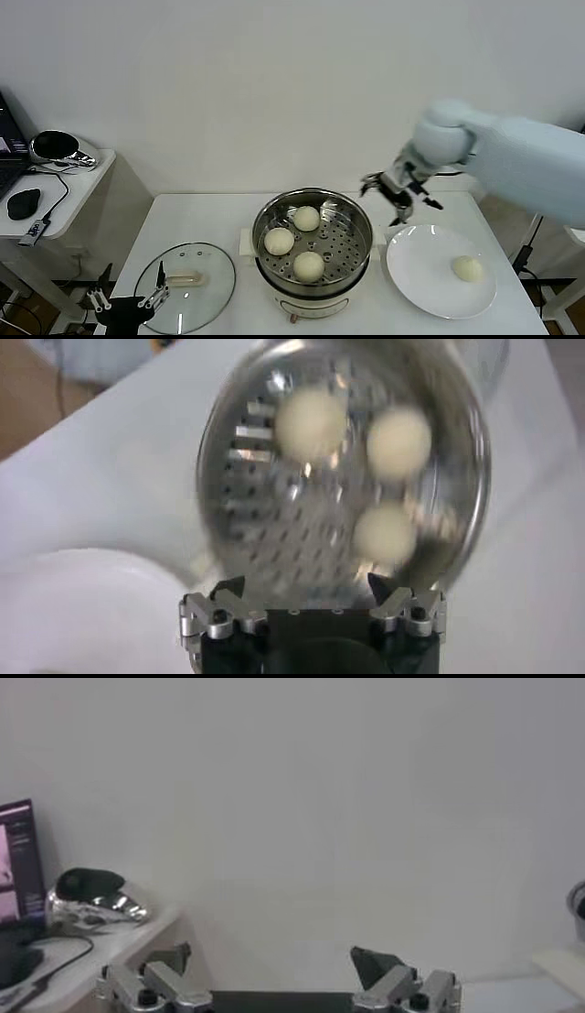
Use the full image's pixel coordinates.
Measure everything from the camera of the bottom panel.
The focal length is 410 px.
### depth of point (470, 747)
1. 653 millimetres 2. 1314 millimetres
1.

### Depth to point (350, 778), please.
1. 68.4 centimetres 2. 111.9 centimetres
1.

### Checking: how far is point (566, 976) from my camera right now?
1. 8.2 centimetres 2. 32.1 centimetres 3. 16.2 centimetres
2.

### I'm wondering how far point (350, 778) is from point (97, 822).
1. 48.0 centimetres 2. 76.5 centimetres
1.

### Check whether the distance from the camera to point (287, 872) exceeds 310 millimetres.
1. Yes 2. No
1.

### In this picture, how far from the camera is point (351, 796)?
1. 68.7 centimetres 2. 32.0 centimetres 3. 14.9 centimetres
1.

